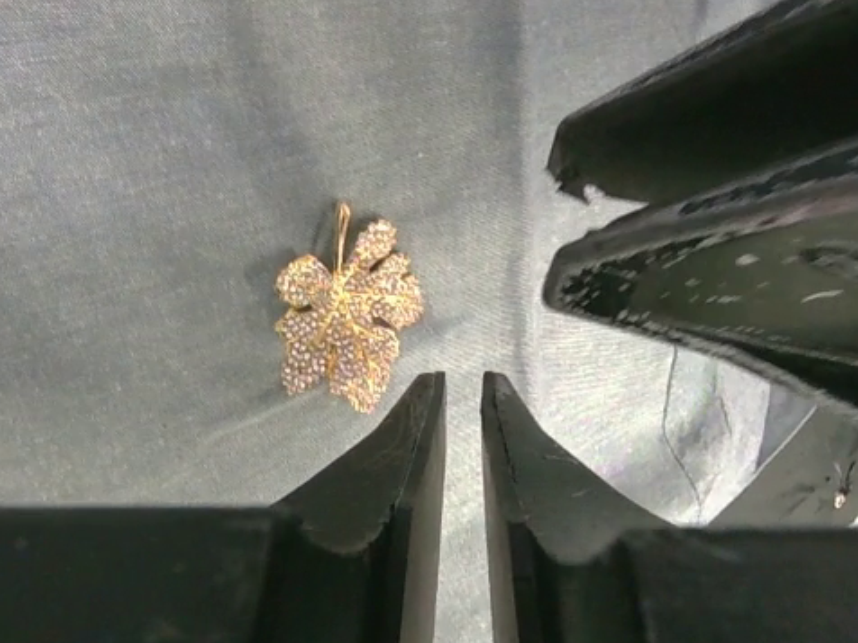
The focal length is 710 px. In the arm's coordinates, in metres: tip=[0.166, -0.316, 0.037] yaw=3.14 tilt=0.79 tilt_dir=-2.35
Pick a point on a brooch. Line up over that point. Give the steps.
Brooch: at (348, 314)
Going straight down, the gripper lands at: (408, 357)
Offset right in the picture ≈ -0.015 m
Offset up in the picture ≈ 0.015 m
Picture right, in the arm's axes = (cos(yaw), sin(yaw)) = (cos(3.14), sin(3.14)) = (-1.000, 0.002)
Picture up, in the arm's axes = (-sin(yaw), cos(yaw)) = (-0.002, -1.000)
Move = offset right × picture right + offset up × picture up = -0.015 × (-1.000, 0.002) + 0.015 × (-0.002, -1.000) = (0.015, -0.015) m
Goal = tip + move = (0.166, -0.316) + (0.015, -0.015) = (0.181, -0.331) m
Length of the move = √(0.015² + (-0.015)²) = 0.021 m
Lined up already (within 0.02 m)? 0.021 ≥ 0.02, so no
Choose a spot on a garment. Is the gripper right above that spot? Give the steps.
Garment: at (141, 83)
Going straight down, the gripper lands at: (408, 357)
Offset right in the picture ≈ -0.050 m
Offset up in the picture ≈ 0.063 m
Picture right, in the arm's axes = (cos(yaw), sin(yaw)) = (cos(3.14), sin(3.14)) = (-1.000, 0.002)
Picture up, in the arm's axes = (-sin(yaw), cos(yaw)) = (-0.002, -1.000)
Move = offset right × picture right + offset up × picture up = -0.050 × (-1.000, 0.002) + 0.063 × (-0.002, -1.000) = (0.050, -0.063) m
Goal = tip + move = (0.166, -0.316) + (0.050, -0.063) = (0.216, -0.379) m
Length of the move = √(0.050² + (-0.063)²) = 0.080 m
Lined up (within 0.02 m)? 0.080 ≥ 0.02, so no
